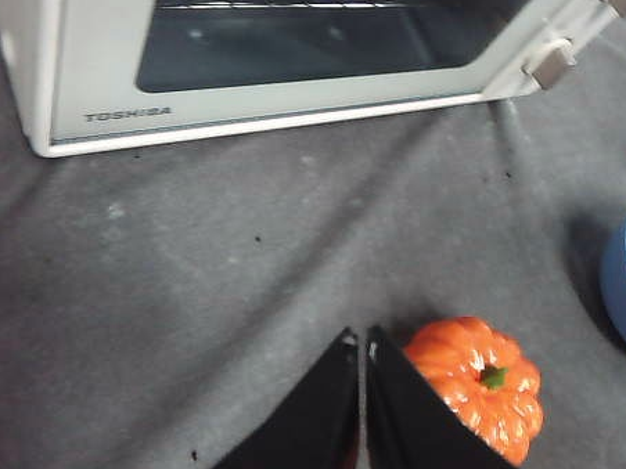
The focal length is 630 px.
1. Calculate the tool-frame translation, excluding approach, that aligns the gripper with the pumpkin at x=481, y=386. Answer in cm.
right 6.3 cm, then down 14.3 cm
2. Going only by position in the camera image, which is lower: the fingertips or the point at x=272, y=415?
the point at x=272, y=415
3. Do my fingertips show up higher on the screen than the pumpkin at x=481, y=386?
yes
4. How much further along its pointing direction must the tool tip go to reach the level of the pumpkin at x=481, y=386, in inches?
about 6.5 in
